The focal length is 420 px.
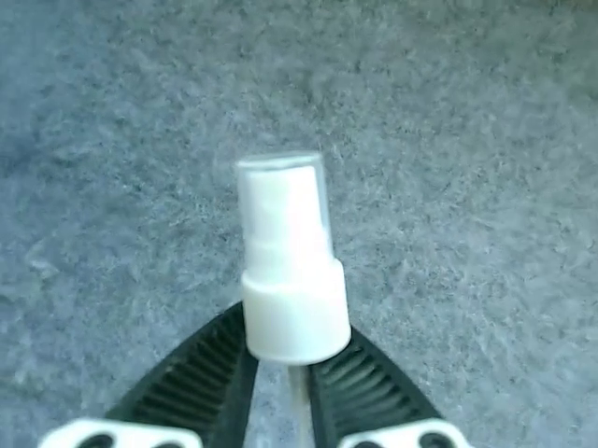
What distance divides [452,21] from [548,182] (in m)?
0.11

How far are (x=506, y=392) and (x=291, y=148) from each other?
0.16 m

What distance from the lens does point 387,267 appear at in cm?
21.2

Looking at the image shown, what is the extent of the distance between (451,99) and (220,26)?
0.13 m

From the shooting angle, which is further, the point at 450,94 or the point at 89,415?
the point at 450,94

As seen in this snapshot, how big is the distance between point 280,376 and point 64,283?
0.348ft

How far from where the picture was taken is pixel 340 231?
0.695 ft

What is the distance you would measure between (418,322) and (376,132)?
0.331ft

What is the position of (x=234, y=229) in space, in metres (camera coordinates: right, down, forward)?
(-0.037, 0.002, 0.204)

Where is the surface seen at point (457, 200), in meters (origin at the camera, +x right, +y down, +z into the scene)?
(0.079, -0.013, 0.225)

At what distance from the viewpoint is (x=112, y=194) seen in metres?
0.20

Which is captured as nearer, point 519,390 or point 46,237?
point 46,237

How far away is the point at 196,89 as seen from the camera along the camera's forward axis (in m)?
0.21

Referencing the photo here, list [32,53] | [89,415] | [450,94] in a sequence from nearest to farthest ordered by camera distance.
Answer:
1. [89,415]
2. [32,53]
3. [450,94]

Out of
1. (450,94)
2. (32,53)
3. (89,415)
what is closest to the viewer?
(89,415)

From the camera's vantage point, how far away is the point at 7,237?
7.41 inches

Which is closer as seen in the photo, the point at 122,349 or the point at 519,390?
the point at 122,349

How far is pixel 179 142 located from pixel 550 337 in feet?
0.70

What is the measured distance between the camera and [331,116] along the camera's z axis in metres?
0.22

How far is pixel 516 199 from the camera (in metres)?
0.23

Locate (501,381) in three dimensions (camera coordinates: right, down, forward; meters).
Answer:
(0.095, 0.078, 0.211)

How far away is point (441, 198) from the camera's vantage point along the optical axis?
8.81 inches

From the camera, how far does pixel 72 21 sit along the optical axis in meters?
0.21
